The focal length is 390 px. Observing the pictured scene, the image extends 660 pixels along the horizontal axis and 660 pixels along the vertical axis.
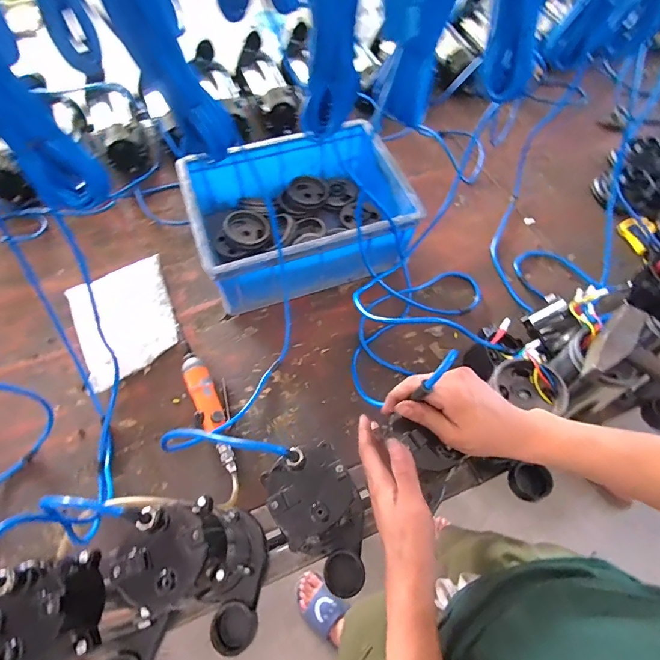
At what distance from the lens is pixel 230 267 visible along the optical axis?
25.16 inches

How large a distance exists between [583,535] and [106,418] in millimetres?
1357

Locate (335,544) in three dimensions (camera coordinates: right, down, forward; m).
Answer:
(0.008, 0.305, 0.546)

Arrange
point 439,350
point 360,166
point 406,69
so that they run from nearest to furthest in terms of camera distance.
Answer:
point 406,69, point 439,350, point 360,166

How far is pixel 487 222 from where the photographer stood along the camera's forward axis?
885mm

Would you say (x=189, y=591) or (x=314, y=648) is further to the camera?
(x=314, y=648)

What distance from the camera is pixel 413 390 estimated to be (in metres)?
0.390

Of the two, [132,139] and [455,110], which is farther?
[455,110]

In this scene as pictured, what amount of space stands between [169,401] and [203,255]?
0.267 m

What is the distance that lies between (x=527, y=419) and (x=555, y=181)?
2.624 ft

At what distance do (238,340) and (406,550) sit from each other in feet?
1.612

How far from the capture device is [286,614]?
1.176m

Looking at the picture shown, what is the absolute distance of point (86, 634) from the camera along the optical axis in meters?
0.367

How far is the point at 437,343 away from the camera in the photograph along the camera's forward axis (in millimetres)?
733

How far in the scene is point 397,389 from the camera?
0.403 meters

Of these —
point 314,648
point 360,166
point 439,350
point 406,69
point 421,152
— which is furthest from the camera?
point 314,648

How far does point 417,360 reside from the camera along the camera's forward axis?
0.715 m

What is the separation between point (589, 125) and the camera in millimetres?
1006

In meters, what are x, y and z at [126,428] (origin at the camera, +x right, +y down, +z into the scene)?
(-0.345, 0.168, 0.653)

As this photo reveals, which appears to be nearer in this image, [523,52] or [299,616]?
[523,52]

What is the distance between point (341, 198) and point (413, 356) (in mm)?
406

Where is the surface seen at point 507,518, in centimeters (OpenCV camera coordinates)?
(60.9, 64.7, 132.1)

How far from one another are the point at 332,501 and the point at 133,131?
0.948m
